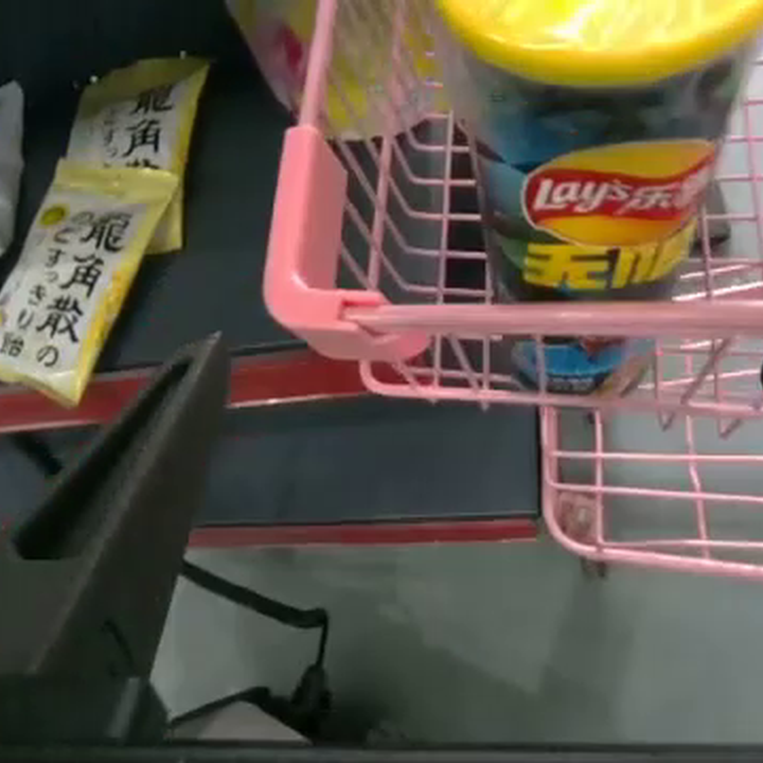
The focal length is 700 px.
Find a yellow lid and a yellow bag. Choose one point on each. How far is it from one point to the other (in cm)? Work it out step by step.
Yellow lid: at (596, 43), depth ≈ 11.4 cm
Yellow bag: at (58, 304), depth ≈ 53.3 cm
Gap in the image plane ≈ 31.6 cm
Depth gap = 53.3 - 11.4 = 41.9 cm
Straight-line distance = √(gap in the image plane² + depth gap²) = √(31.6² + 41.9²) = 52.5 cm
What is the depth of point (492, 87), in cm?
12.8
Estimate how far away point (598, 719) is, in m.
0.830
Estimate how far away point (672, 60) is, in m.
0.115
